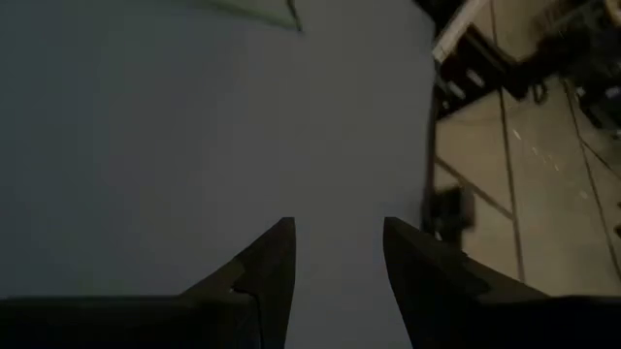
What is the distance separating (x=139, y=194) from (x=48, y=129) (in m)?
0.067

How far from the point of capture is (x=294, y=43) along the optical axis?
1.157 feet

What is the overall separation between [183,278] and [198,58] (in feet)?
0.613

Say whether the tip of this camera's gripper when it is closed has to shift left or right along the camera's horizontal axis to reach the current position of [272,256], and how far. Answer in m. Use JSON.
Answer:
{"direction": "left", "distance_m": 0.020}

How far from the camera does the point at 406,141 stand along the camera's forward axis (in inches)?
15.82

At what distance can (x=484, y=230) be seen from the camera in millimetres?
1927

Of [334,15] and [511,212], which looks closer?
[334,15]

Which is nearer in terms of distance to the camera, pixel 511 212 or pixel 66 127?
pixel 66 127

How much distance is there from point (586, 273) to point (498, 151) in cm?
128.6

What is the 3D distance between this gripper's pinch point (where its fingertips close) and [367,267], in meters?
0.202

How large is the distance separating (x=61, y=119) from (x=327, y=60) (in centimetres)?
26.9

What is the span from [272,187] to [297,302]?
9.6 centimetres

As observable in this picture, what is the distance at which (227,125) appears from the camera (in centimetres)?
26.9

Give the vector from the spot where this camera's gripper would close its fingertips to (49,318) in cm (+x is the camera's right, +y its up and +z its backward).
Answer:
(-4.0, 0.3, 7.4)

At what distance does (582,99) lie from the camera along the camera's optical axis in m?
4.207

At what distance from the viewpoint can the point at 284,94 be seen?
1.043 ft

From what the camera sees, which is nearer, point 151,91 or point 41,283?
point 41,283

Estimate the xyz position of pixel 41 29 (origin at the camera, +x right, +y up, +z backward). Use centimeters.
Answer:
(-18.9, 10.3, -21.6)

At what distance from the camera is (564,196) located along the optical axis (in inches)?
110.32

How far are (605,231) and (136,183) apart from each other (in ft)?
13.648

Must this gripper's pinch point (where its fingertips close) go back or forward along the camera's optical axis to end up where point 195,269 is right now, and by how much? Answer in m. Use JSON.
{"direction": "forward", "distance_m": 0.106}

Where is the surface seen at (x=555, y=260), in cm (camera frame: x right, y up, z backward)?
(181.8, -62.2, -232.3)

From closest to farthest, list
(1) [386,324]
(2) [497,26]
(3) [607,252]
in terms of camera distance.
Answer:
(1) [386,324] < (3) [607,252] < (2) [497,26]

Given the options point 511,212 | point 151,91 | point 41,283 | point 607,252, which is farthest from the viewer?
point 607,252

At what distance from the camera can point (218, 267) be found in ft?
0.737

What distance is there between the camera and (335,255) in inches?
11.10

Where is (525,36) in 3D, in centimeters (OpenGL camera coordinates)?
(253.8, 168.1, -370.2)
